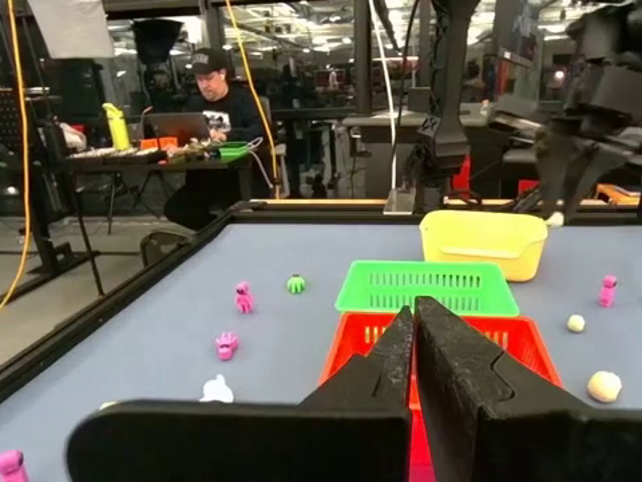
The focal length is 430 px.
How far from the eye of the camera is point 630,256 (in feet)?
1.832

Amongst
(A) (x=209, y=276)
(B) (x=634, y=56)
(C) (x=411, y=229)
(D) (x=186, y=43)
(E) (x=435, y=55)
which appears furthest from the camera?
(D) (x=186, y=43)

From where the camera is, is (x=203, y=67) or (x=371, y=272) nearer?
(x=371, y=272)

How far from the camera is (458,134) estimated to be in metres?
0.680

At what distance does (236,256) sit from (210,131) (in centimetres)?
193.7

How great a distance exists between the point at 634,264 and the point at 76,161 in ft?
7.725

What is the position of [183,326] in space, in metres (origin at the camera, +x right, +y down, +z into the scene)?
(-0.145, 0.091, 0.479)

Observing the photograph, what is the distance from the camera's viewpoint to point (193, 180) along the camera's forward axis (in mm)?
2556

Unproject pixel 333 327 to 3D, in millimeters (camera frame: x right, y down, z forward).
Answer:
(14, 90, 452)

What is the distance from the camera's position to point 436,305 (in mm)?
97

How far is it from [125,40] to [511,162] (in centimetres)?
353.0

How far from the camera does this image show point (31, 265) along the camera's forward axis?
10.031ft

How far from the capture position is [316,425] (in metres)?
0.035

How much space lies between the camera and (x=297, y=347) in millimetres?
423

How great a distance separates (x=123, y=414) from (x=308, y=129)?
3497mm

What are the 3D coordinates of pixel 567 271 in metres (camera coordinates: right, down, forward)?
(0.319, 0.039, 0.530)

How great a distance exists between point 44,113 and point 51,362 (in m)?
2.106

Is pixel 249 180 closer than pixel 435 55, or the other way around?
pixel 435 55

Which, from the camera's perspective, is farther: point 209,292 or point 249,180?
point 249,180

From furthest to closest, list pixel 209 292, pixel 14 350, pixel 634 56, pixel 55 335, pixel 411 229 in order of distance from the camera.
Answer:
1. pixel 14 350
2. pixel 411 229
3. pixel 209 292
4. pixel 55 335
5. pixel 634 56

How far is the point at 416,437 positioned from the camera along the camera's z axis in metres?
0.260

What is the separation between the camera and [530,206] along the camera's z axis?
2.266ft

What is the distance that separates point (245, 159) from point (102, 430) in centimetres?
232.5
